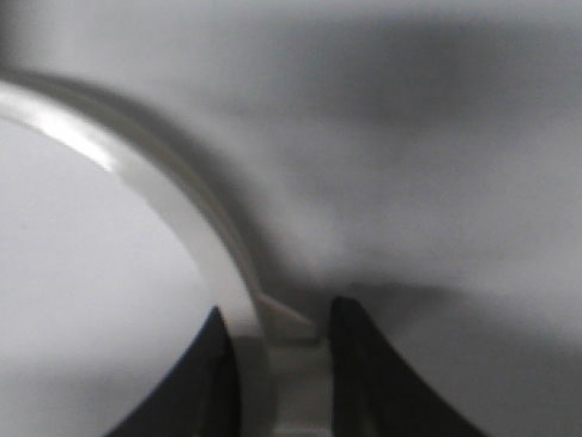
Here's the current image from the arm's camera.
Question: So how far away from us is the spot at pixel (365, 7) in this picture?
Answer: That's 11.4 cm.

Question: I want to know how far the spot at pixel (440, 13) is from the camera.
Answer: Roughly 11.5 cm from the viewpoint.

Question: I'd like the distance from the camera to the spot at pixel (579, 407).
Answer: 13.0 cm.

Question: What's the camera's distance to the spot at pixel (162, 366)?
Answer: Roughly 12.9 cm.

Question: How far back from the lens is the spot at pixel (449, 220)?
Answer: Roughly 12.3 cm.

Question: What's the 3D distance the spot at pixel (449, 220) to the spot at pixel (162, 366)?
Answer: roughly 6.8 cm

Question: Give me the range from the camera to the spot at pixel (497, 196).
Answer: It's about 12.2 cm away.

Question: Less than 7.8 cm between the lens and the spot at pixel (64, 4)? True or false?
Answer: false

